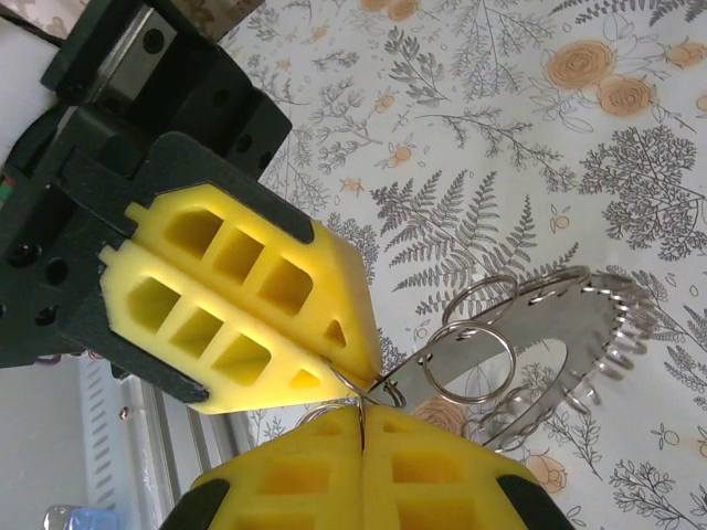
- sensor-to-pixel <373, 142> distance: 13.4 in.
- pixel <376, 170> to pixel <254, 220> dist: 9.7 in.
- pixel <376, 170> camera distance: 12.9 in.
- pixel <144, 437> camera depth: 13.0 in.
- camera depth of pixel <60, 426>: 15.0 in.
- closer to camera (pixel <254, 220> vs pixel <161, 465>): Pixel <254, 220>.
